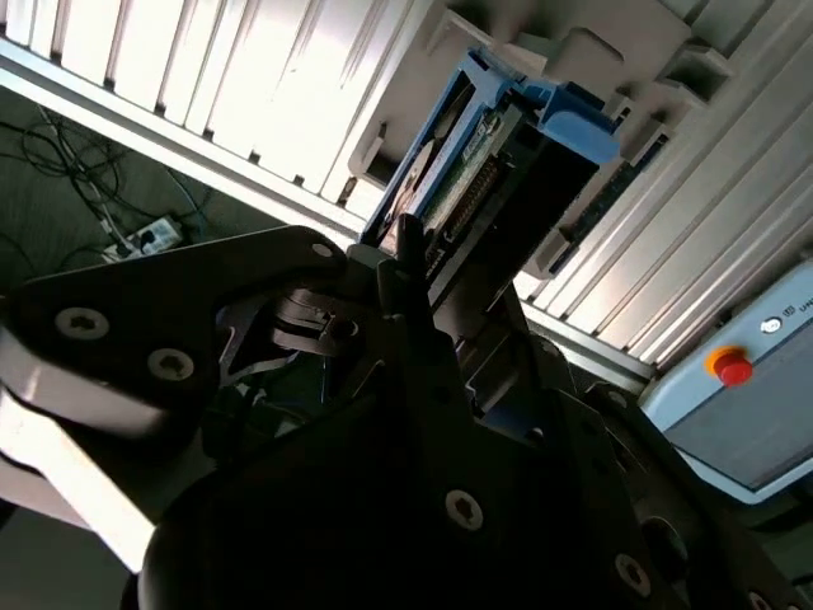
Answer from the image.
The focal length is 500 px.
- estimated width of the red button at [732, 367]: 3.0 cm
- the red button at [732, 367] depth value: 45.3 cm
